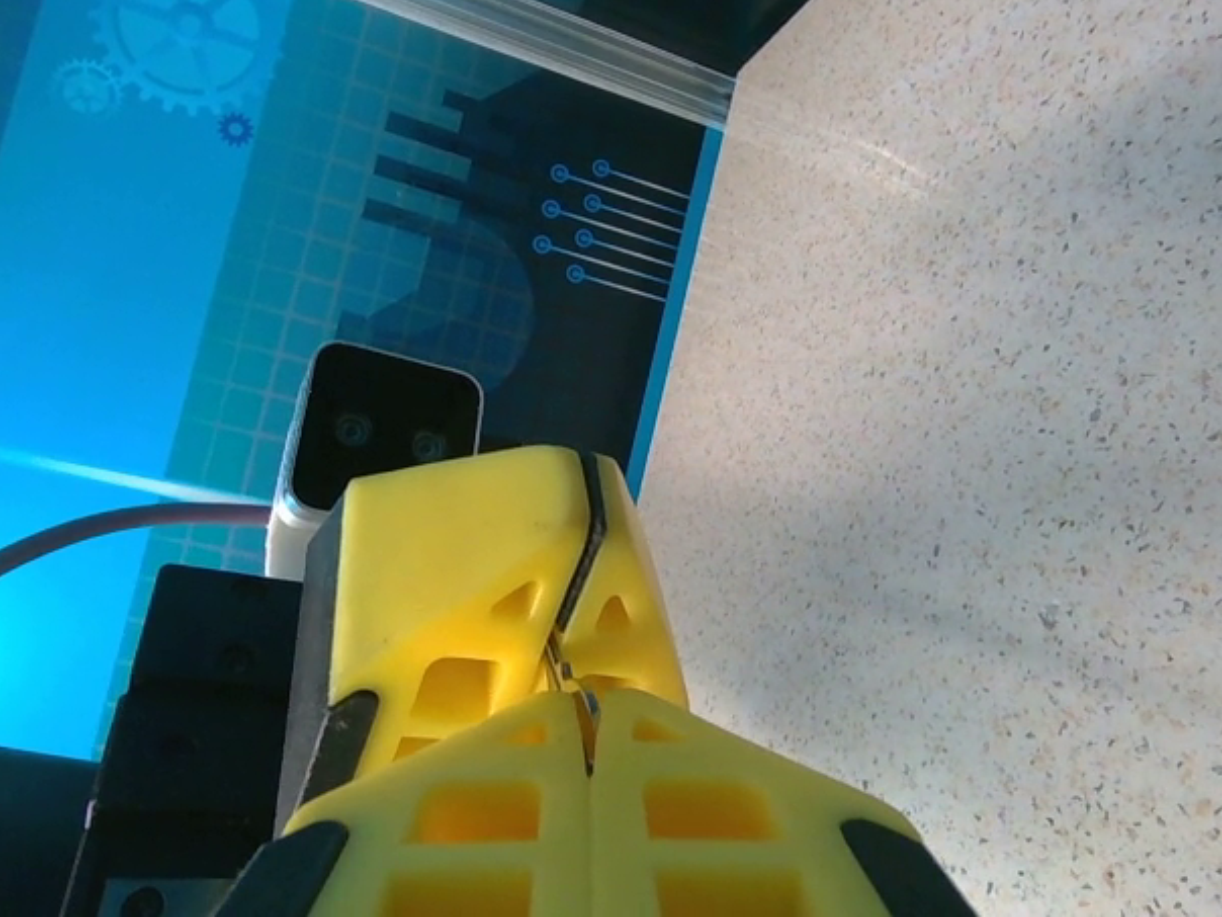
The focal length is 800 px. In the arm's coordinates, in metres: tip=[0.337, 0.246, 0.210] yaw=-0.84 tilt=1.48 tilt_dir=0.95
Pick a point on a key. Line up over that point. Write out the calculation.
Key: pixel (561, 664)
Going straight down, the gripper lands: right of the image
Offset right in the image ≈ -0.001 m
Offset up in the image ≈ 0.010 m
Image right, in the arm's axes = (cos(yaw), sin(yaw)) = (cos(-0.84), sin(-0.84)) = (0.667, -0.745)
Image up, in the arm's axes = (-sin(yaw), cos(yaw)) = (0.745, 0.667)
Move = offset right × image right + offset up × image up = -0.001 × (0.667, -0.745) + 0.010 × (0.745, 0.667) = (0.007, 0.007) m
Goal = tip + move = (0.337, 0.246) + (0.007, 0.007) = (0.344, 0.253) m
Length of the move = √(0.007² + 0.007²) = 0.010 m
Lined up before the move (within 0.02 m)? 0.010 < 0.02, so yes
